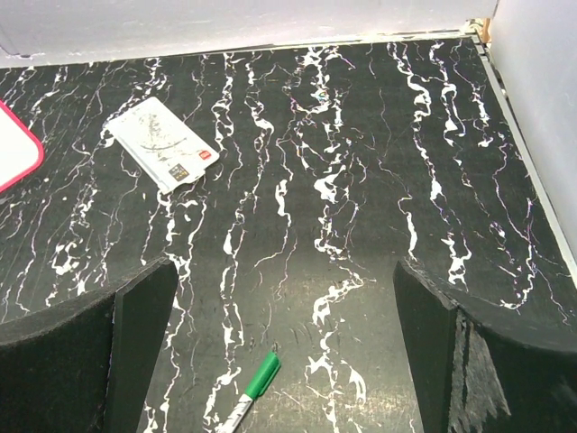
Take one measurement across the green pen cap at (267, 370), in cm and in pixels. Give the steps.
Physical size ≈ 3.9 cm
Edge pixels: (251, 397), (276, 356)
Size in pixels = sqrt((276 - 251)^2 + (397 - 356)^2) = 48 px
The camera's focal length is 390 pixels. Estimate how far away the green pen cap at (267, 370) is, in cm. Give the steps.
Depth = focal length * physical size / size in pixels = 390 * 3.9 / 48 = 31.7 cm
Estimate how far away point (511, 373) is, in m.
0.067
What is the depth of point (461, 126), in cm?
50.1
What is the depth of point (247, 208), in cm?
45.1
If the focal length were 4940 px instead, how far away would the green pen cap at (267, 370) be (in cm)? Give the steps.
Depth = focal length * physical size / size in pixels = 4940 * 3.9 / 48 = 401.4 cm
